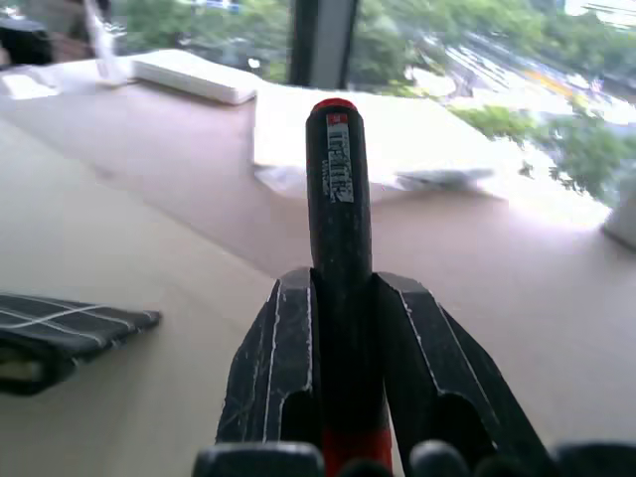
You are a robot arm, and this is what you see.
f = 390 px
Depth of the red marker at (339, 259) from the viewer (cm)? Leave out the unit. -> 9.3
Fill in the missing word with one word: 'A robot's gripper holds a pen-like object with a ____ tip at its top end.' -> Red
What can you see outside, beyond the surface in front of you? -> There are green trees outside.
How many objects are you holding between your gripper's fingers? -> You are holding one object.
